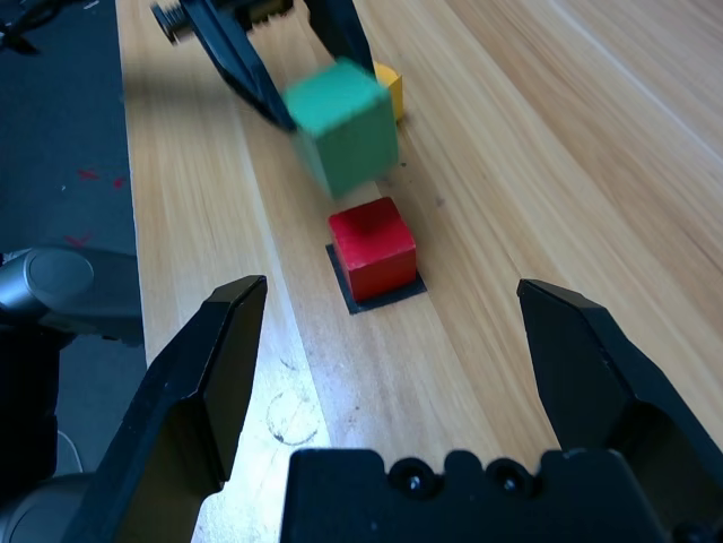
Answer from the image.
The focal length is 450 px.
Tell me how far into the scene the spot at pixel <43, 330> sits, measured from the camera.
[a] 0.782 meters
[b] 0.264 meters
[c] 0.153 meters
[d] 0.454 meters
d
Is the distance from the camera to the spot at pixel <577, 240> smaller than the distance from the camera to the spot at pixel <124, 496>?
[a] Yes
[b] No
b
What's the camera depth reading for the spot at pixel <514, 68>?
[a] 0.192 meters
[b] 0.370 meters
b
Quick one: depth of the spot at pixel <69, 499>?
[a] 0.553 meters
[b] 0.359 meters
b
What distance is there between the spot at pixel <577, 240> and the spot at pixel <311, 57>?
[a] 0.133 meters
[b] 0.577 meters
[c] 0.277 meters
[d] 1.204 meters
c
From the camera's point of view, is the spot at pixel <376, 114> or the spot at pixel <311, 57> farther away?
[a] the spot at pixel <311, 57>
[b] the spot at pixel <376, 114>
a
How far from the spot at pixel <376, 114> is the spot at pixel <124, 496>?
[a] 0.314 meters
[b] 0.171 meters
b
